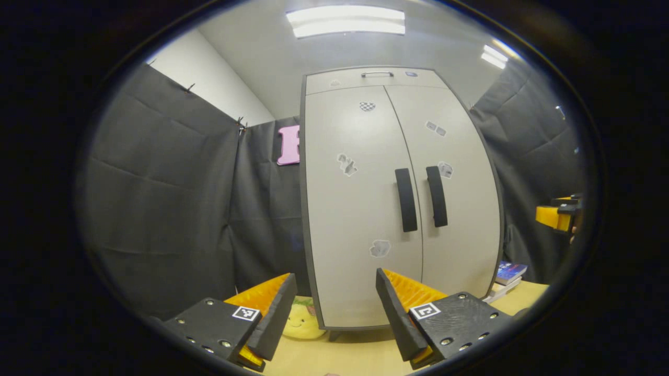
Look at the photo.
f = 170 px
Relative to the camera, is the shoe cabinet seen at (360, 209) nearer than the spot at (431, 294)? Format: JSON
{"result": false}
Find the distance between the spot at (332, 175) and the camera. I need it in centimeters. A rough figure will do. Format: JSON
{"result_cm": 33}
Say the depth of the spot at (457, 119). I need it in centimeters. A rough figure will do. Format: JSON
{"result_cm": 30}
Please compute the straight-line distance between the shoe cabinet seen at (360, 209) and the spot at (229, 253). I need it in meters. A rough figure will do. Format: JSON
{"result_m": 0.78}
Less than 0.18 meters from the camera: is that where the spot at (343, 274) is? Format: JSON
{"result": false}
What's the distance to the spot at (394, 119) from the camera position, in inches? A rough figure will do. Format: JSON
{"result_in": 13}
